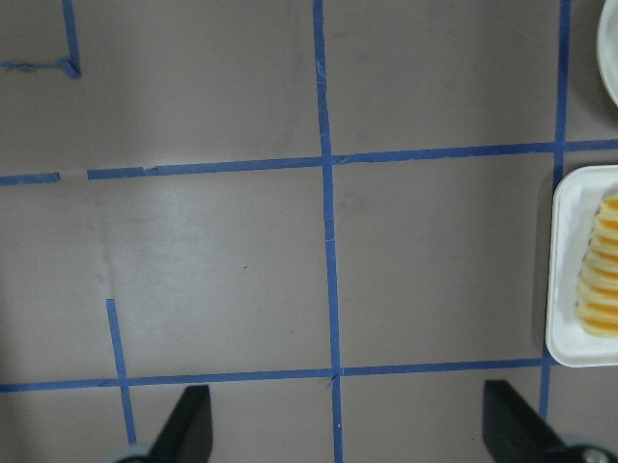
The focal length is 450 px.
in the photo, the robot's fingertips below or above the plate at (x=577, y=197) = below
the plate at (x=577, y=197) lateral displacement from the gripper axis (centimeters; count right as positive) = +26.3
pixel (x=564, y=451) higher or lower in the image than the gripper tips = lower
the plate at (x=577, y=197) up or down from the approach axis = up
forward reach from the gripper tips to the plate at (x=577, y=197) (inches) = 12.3
